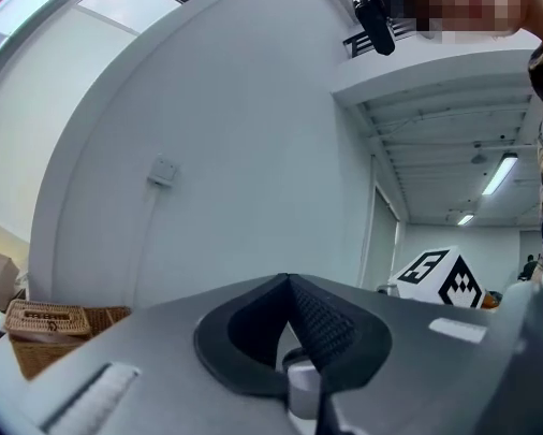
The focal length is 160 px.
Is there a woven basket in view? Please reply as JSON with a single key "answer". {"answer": "yes"}
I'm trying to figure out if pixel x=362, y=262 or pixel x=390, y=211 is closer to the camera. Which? pixel x=362, y=262
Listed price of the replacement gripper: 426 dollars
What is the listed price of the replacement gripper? 426 dollars
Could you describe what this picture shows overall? This is a wide-angle indoor view from a gripper, with its dark jaws in the lower middle above a grey surface. Pale walls rise behind it, and a woven basket sits at the left. On the right are a white block with black square markings and, further back, a room with lit ceiling lights.
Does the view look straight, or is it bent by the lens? Bent by a wide-angle lens
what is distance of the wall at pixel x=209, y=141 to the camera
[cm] approx. 57.7 cm
